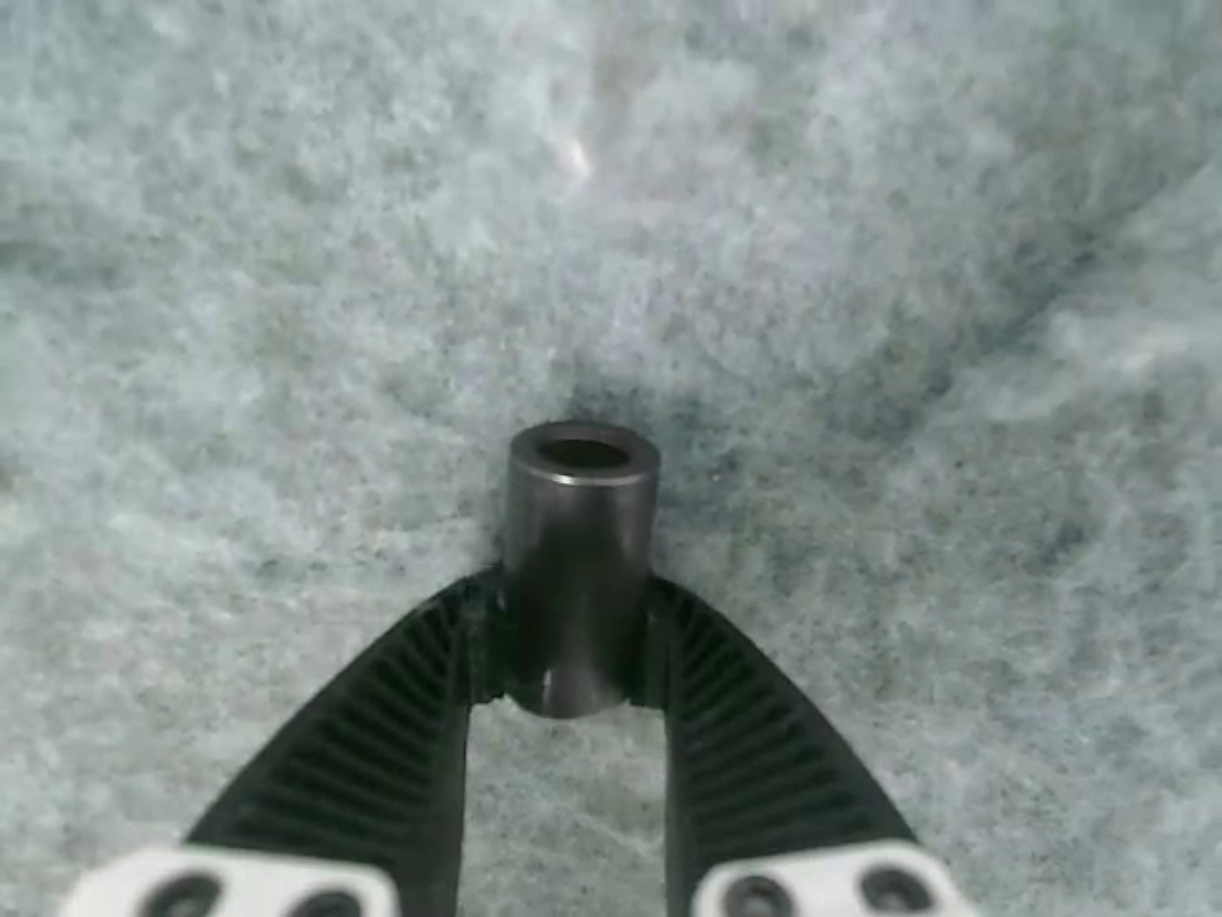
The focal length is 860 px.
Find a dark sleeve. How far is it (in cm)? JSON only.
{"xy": [583, 554], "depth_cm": 10.3}
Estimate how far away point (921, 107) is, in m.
0.108
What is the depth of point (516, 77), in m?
0.105
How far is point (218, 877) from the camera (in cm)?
7.1
